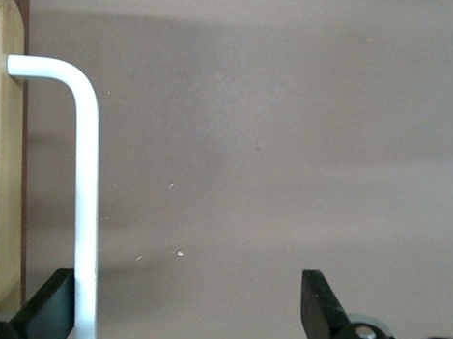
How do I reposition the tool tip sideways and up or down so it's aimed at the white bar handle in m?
Go 0.059 metres left and 0.094 metres up.
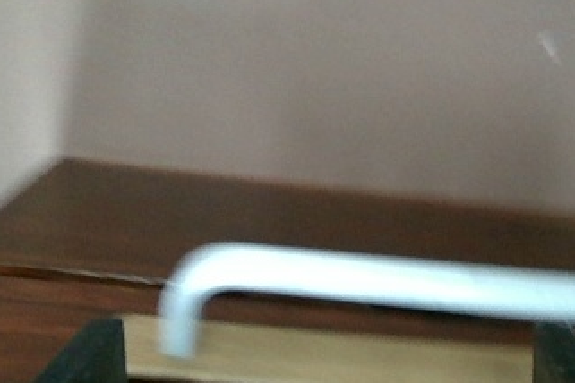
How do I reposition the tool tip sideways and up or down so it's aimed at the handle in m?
Go 0.030 metres left and 0.011 metres up.
